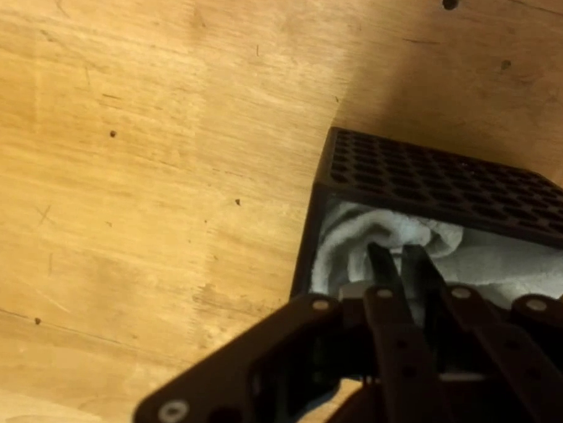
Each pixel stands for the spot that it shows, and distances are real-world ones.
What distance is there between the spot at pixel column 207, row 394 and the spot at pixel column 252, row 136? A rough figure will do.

223 millimetres

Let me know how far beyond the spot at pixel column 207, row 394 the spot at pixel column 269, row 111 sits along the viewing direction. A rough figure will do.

200 millimetres

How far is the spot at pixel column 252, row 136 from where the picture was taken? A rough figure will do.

296 millimetres

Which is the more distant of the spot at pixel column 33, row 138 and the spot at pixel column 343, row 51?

the spot at pixel column 33, row 138

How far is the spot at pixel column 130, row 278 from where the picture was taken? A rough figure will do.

347 millimetres

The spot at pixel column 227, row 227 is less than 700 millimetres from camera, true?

yes

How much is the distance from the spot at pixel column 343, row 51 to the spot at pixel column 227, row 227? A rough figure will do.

140 millimetres

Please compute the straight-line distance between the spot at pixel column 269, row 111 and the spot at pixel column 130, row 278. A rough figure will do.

165 millimetres

